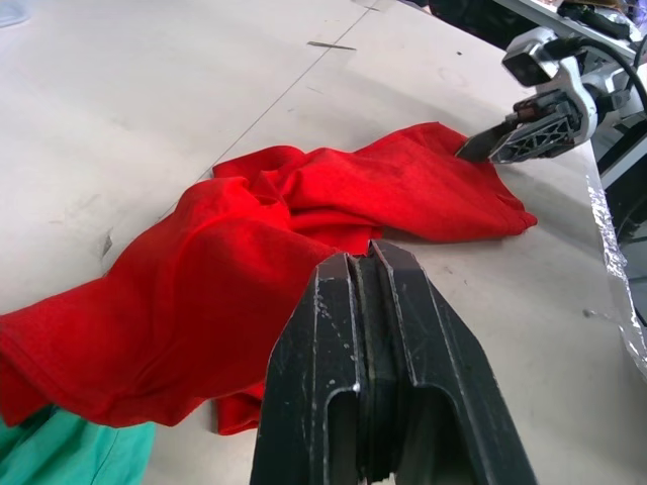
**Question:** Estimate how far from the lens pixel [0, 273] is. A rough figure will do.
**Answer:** approx. 0.22 m

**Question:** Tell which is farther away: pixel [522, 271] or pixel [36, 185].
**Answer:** pixel [522, 271]

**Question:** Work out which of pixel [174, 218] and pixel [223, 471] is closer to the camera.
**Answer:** pixel [223, 471]

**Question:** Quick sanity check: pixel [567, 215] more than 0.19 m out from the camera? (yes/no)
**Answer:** yes

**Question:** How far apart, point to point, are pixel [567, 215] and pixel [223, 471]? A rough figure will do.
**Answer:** approx. 0.40 m

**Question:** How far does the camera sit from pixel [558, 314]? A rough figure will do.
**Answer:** approx. 0.31 m

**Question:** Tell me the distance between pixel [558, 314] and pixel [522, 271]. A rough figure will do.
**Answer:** approx. 0.04 m

